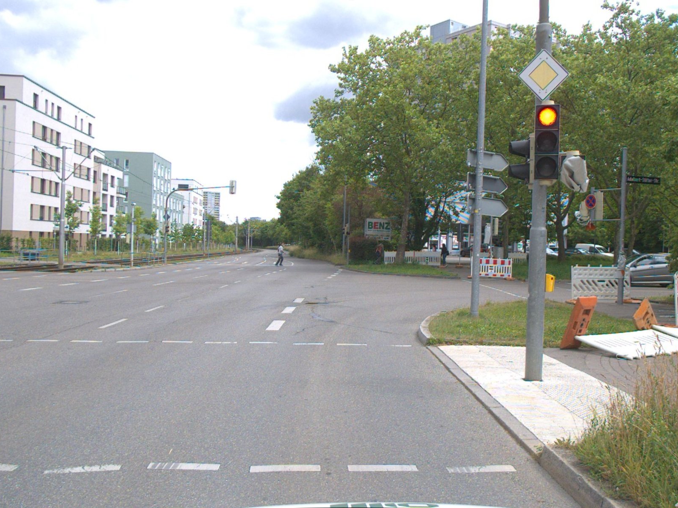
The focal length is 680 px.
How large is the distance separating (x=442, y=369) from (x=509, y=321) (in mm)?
4801

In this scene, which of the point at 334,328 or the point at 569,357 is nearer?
the point at 569,357

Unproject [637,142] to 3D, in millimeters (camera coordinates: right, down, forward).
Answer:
(13764, -4897, 31290)

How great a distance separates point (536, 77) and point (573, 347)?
471 cm

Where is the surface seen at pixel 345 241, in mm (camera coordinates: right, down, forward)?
(584, -1080, 59106)

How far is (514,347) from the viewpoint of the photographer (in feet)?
35.3

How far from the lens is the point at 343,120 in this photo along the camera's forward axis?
148ft

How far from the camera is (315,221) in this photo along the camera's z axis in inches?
2863

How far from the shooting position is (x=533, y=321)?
1369 centimetres

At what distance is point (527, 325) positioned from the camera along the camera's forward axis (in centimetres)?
1279

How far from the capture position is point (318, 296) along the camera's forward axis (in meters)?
20.8

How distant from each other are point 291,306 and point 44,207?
70212 millimetres

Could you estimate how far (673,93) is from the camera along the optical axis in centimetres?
1928

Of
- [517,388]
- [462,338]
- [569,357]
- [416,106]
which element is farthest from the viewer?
[416,106]

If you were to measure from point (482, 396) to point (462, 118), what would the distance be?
36.4m

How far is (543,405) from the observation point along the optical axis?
668 cm

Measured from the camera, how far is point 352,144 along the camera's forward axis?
42.4 meters

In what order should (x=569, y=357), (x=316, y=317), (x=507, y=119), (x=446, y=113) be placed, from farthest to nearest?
(x=446, y=113) > (x=507, y=119) > (x=316, y=317) > (x=569, y=357)

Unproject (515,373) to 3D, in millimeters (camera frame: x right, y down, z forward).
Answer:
(2138, 1380, 8250)

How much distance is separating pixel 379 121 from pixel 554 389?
3539 centimetres

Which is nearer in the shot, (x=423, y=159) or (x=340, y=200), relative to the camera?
(x=423, y=159)

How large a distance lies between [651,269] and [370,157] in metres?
17.3

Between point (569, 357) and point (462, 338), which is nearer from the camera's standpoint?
point (569, 357)
